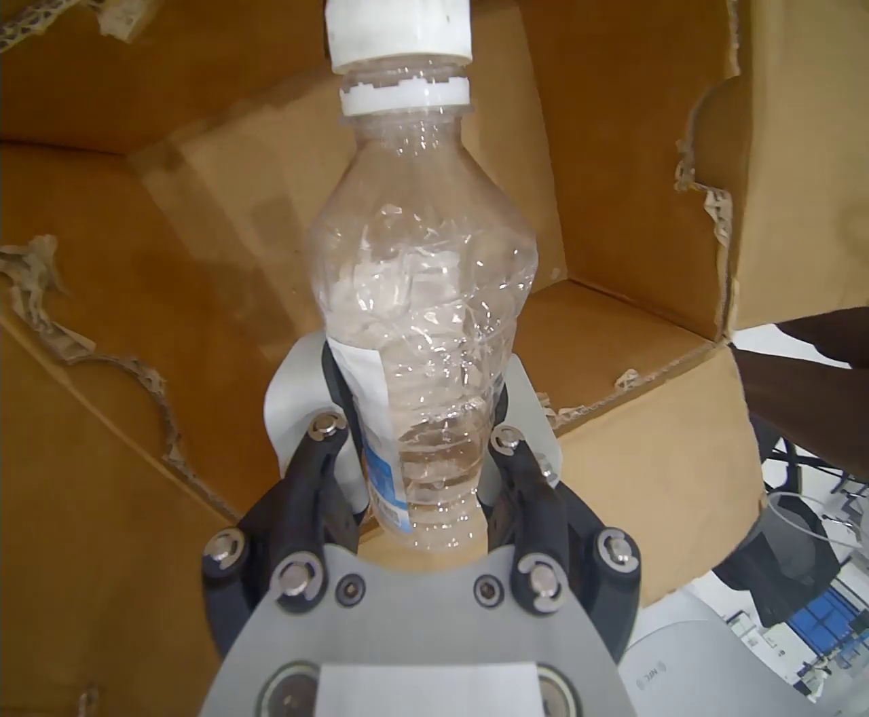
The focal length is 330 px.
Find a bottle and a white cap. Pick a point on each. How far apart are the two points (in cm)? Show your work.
Bottle: pixel (420, 271), depth ~ 7.7 cm
White cap: pixel (396, 34), depth ~ 6.3 cm
Offset in the image plane ~ 4.7 cm
Depth offset = 7.7 - 6.3 = 1.4 cm
Straight-line distance = sqrt(offset in the image plane**2 + depth offset**2) = sqrt(4.7**2 + 1.4**2) = 4.9 cm
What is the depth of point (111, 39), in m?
0.088
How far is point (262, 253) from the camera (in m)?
0.249
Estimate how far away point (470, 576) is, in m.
0.060
